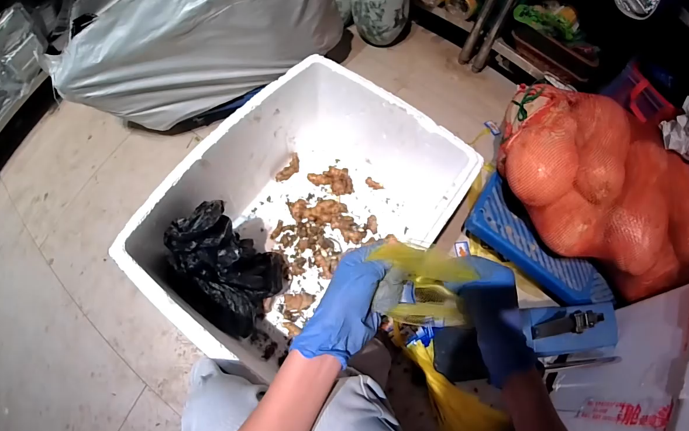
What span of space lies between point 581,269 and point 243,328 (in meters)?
0.798

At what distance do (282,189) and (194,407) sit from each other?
654 mm

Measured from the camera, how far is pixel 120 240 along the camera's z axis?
1.807 feet

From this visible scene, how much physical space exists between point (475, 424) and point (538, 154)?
23.92 inches

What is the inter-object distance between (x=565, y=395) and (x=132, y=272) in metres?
0.896

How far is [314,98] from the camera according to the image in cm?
84.5

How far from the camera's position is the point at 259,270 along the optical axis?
29.92 inches

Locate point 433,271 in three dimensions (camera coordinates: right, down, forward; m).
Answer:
(0.087, 0.053, 0.340)

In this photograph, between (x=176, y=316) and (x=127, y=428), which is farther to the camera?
(x=127, y=428)

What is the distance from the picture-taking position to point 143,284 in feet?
1.716

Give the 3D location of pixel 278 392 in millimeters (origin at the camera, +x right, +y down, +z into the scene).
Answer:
(-61, 151, 282)

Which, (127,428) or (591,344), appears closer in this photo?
(591,344)

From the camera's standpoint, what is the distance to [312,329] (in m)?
0.298

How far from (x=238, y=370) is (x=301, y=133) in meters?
0.640

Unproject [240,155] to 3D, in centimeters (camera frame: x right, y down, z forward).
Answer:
(-22.0, -13.1, 73.5)

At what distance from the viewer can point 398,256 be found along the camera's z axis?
0.345 metres

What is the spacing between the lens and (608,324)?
0.548 meters

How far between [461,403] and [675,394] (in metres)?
0.488

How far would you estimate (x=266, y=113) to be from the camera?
727mm

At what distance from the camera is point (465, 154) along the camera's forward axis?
2.200 ft
